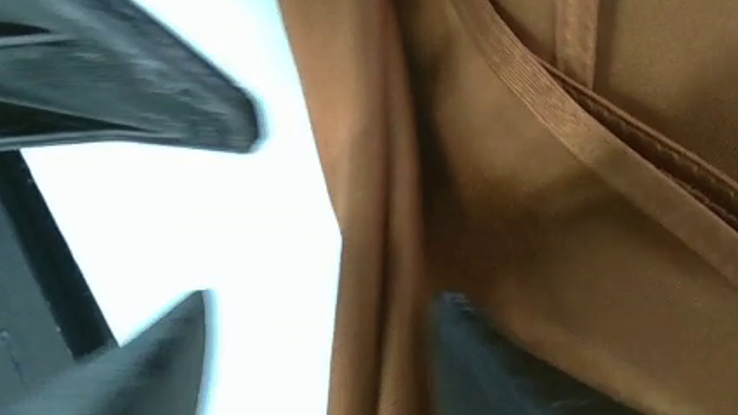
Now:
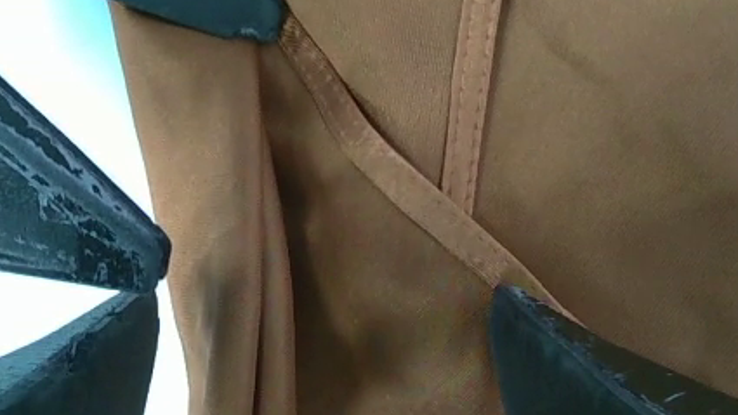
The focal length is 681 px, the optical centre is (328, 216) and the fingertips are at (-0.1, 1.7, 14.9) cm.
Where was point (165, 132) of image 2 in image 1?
[302, 24]
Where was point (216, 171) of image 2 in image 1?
[344, 46]
